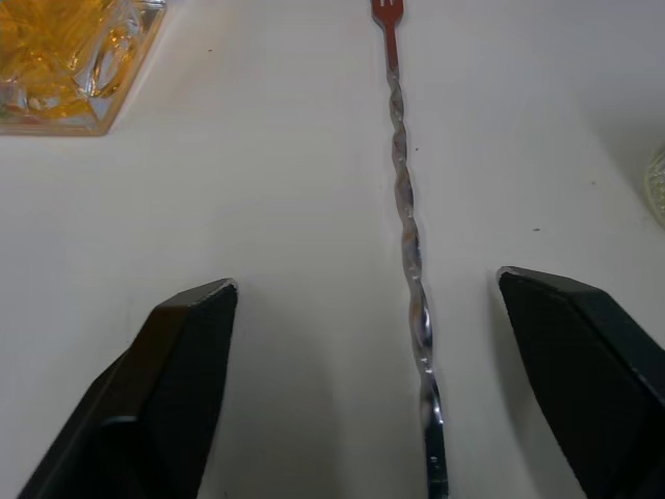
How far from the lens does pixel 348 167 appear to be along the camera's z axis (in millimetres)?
130

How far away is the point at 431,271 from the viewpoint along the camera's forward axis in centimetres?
11.0

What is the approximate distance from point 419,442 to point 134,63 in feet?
0.53

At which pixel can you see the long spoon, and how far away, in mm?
(407, 222), 118 mm

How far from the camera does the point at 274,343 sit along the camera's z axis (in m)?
0.10

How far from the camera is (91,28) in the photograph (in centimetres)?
13.1

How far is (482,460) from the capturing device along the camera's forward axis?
3.32 inches

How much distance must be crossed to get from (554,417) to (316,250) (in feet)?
0.22

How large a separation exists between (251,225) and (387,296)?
0.04 meters

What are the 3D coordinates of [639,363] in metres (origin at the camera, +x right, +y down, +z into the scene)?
(0.045, 0.017, 0.059)

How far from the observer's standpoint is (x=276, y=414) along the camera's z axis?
0.296 feet

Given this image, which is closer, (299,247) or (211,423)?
(211,423)

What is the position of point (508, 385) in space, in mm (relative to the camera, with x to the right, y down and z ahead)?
(41, 32, 93)

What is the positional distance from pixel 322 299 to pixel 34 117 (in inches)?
4.74

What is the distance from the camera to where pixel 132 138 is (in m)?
0.14

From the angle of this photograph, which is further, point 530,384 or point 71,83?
point 71,83

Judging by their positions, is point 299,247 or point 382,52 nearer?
point 299,247

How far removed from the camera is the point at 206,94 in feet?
0.52
